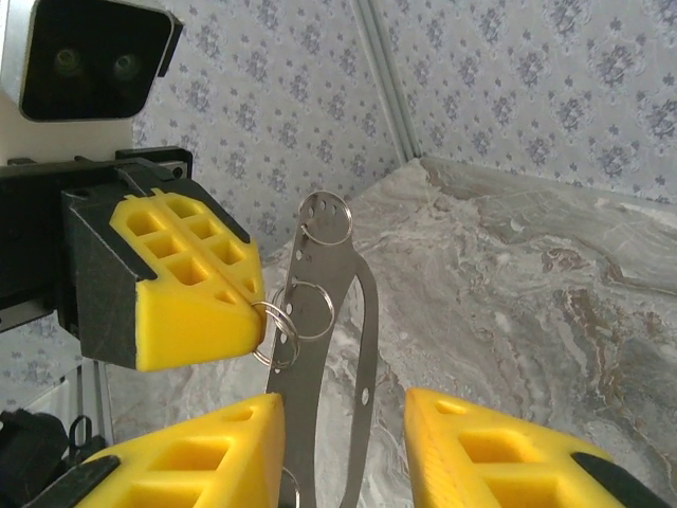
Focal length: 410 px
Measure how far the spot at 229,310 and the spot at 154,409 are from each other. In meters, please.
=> around 0.518 meters
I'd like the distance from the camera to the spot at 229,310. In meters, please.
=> around 0.128 meters
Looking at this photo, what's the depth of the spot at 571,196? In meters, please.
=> around 0.592 meters
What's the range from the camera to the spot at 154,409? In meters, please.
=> around 0.558 meters
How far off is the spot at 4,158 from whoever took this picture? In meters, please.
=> around 0.140 meters
